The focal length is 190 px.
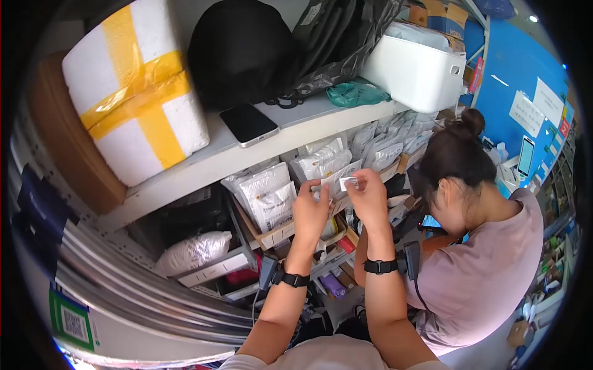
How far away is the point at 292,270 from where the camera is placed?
0.34 meters

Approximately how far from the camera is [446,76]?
0.842ft

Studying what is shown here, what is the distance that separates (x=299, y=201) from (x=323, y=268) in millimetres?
1059

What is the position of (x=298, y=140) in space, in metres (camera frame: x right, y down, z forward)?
(0.001, -0.073, 0.336)

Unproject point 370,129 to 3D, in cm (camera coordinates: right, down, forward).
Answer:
(22.3, -15.8, 53.3)

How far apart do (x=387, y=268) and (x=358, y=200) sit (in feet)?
0.46

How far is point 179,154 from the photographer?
26.3 cm

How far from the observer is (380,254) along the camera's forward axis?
0.970ft

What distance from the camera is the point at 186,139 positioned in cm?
25.8

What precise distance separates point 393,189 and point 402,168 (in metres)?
0.20

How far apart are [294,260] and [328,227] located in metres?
0.41

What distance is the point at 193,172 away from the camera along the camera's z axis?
27.8cm

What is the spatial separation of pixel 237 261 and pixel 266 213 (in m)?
0.14

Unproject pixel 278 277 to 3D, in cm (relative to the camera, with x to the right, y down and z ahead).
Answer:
(-3.7, 18.2, 32.6)

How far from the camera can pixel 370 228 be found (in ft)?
1.04

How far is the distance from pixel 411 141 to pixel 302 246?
18.43 inches

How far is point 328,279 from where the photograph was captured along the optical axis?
1.24 m

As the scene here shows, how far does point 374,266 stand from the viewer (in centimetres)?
30.1
